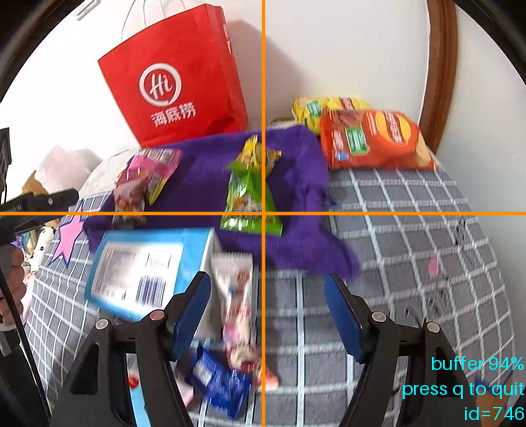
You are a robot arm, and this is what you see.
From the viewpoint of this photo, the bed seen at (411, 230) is eight inches away.
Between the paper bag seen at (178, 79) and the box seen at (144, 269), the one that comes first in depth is the box.
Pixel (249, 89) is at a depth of fourteen inches.
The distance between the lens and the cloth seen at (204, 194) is eleven inches.
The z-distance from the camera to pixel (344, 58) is twelve inches.
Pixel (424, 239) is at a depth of seven inches.
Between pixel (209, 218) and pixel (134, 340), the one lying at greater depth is pixel (209, 218).
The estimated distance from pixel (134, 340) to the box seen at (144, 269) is four inches.
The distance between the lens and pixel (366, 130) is ten inches.
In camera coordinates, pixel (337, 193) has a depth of ten inches.
